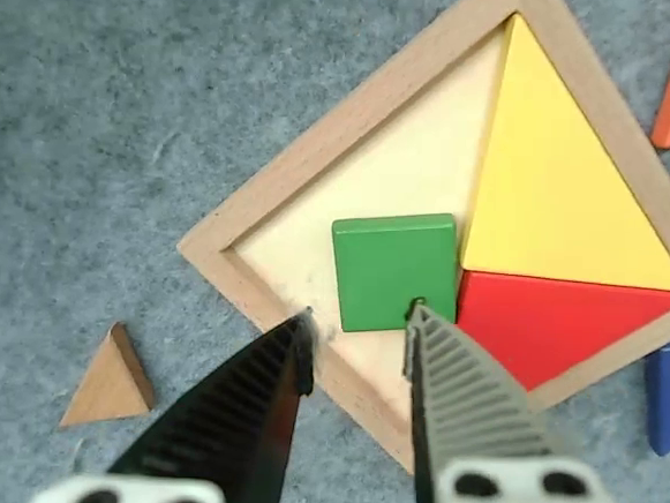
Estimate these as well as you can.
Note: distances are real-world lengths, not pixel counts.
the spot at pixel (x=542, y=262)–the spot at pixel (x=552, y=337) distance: 2.7 cm
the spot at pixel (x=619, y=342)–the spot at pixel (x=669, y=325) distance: 1.5 cm
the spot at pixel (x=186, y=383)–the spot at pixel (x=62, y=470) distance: 6.8 cm
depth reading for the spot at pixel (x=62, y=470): 20.6 cm
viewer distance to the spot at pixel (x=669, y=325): 16.0 cm
